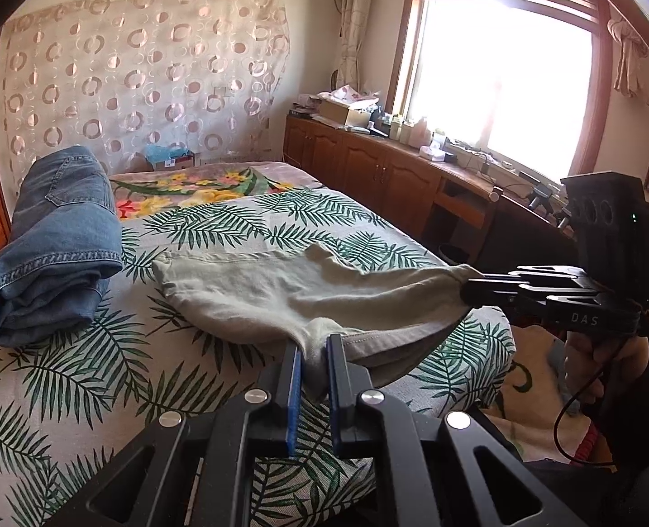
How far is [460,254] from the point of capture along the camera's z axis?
1546 millimetres

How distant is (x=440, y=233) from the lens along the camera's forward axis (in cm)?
156.0

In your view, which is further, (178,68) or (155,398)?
(178,68)

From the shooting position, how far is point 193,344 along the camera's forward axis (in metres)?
0.232

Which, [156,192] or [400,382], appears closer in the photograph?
[400,382]

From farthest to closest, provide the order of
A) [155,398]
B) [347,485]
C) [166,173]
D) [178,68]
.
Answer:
[178,68], [166,173], [155,398], [347,485]

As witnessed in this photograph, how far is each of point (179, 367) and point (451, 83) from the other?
2.063m

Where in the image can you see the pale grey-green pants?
[277, 288]

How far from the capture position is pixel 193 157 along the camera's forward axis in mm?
1688

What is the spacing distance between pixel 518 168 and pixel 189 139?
86.70 inches

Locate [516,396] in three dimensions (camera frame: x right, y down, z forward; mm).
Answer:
(417, 279, 447)

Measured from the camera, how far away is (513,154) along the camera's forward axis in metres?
1.329

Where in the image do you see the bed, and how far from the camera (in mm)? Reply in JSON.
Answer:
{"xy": [96, 378], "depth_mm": 170}

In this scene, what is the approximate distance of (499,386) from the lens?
318 millimetres

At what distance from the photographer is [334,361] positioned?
96mm

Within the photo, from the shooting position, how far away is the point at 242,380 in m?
0.214

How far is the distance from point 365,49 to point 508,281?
2352 millimetres

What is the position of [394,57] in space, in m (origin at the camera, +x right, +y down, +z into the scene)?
(0.525, -1.510, 1.594)

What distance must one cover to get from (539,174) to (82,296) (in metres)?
1.868
